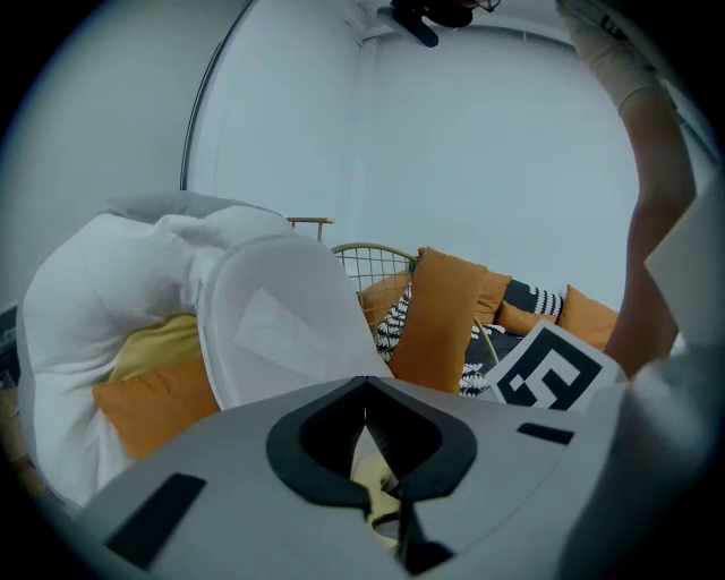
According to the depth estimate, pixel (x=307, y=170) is 990 mm from the camera.
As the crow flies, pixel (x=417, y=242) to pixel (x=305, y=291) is 1170 mm.
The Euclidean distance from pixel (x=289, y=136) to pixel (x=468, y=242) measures 1356 mm.
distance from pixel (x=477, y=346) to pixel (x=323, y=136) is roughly 1610 mm
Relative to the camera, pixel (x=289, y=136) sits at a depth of 789 mm.
